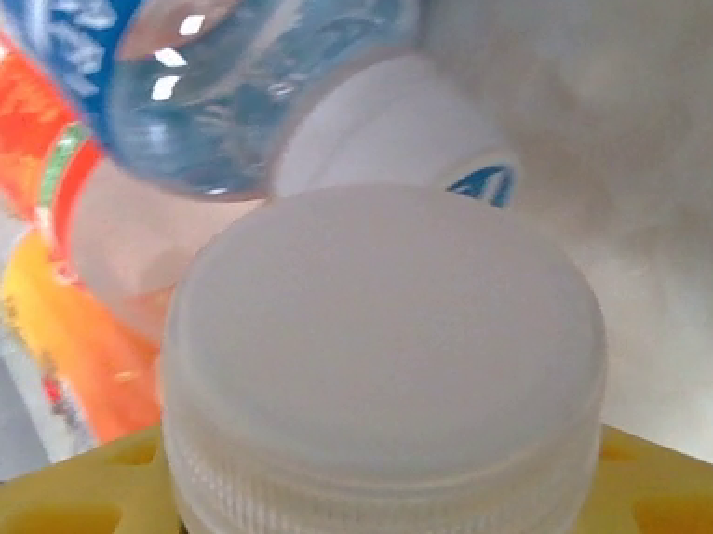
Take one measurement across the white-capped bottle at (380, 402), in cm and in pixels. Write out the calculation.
Actual size ~ 3.7 cm
Opposite edges: (164, 402), (598, 402)
Size in the image = 598 - 164 = 434 px
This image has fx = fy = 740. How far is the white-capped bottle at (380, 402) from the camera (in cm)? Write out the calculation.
Distance = focal length * actual size / size in the image = 740 * 3.7 / 434 = 6.3 cm
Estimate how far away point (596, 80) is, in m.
0.113
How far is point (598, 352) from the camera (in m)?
0.065
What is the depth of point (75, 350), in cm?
18.9
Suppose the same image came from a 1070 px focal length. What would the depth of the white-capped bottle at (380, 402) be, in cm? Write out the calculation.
Distance = focal length * actual size / size in the image = 1070 * 3.7 / 434 = 9.1 cm
